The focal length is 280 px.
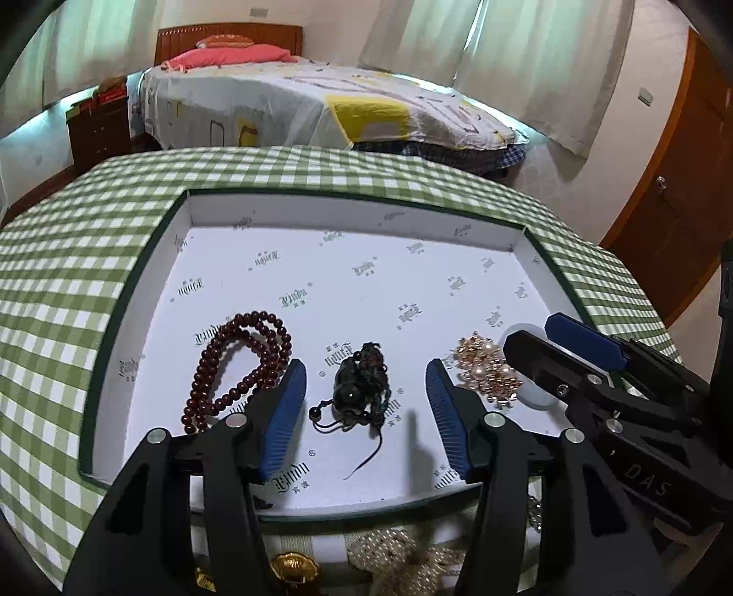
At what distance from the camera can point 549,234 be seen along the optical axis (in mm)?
359

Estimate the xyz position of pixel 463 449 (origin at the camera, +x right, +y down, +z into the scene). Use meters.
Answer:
(0.028, 0.044, 0.069)

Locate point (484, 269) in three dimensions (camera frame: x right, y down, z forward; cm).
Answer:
(10.9, -2.5, 24.8)

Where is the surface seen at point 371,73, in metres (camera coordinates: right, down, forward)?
(0.029, -1.413, 1.384)

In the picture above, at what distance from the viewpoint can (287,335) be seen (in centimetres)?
15.0

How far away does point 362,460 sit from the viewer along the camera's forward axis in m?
0.121

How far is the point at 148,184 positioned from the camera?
234mm

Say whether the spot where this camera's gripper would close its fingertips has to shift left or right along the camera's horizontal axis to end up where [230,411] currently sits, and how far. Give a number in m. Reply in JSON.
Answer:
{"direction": "left", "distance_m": 0.067}

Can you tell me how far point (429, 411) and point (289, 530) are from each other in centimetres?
9.7

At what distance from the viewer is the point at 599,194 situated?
3.681ft

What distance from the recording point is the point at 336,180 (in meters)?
0.294

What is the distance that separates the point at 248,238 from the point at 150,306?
0.095 meters

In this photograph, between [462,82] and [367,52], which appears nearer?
[462,82]

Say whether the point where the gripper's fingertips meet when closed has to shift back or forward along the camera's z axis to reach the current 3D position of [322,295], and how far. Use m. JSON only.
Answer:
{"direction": "forward", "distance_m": 0.054}

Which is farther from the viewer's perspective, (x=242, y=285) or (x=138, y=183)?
(x=138, y=183)

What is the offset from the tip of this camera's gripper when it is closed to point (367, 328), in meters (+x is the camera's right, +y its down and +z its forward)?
(0.001, -0.015, 0.045)

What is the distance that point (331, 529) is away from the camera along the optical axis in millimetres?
95

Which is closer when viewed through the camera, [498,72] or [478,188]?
[478,188]

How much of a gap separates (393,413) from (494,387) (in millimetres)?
67

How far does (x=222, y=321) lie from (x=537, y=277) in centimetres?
27.8

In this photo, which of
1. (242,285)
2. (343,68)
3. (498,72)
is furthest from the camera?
(343,68)

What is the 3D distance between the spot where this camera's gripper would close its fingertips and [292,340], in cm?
5.1

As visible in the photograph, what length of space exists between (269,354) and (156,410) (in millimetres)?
73

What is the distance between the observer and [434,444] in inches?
5.22

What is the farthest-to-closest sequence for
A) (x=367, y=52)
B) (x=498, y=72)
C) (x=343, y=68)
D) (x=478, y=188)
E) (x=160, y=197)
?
1. (x=367, y=52)
2. (x=343, y=68)
3. (x=498, y=72)
4. (x=478, y=188)
5. (x=160, y=197)

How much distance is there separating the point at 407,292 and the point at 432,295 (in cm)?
2.1

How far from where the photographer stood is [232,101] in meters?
0.496
